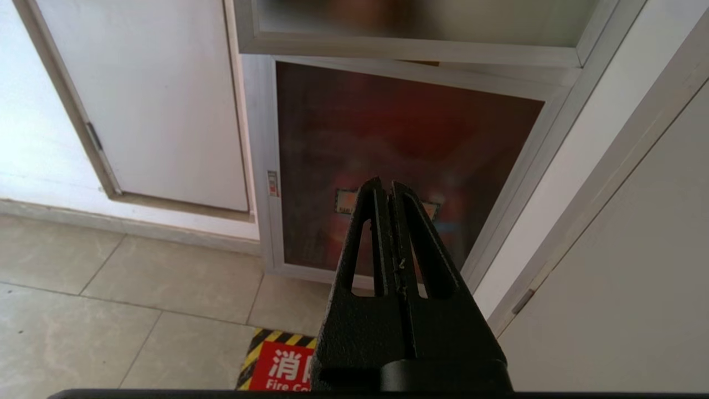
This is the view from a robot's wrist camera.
### the depth at point x=305, y=211, in mm? Digits only.
958

### What is the distance between the camera and point x=144, y=369, in mm? Digits only.
1052

### Would you say point x=158, y=382 or point x=404, y=99 is farther from the camera?
point x=158, y=382

### I want to know how far point x=158, y=382 is from point x=305, y=211. Give it in mm. Digits only.
680

### Relative to the camera, is point x=236, y=271 nearer than point x=532, y=138?
No

### Give an estimate of the distance between point x=144, y=369 and point x=404, y=99. Give it in mm. Digits only.
1062

### Guess how far point x=481, y=271 is from the lens. Give it in mm. Digits only.
1002

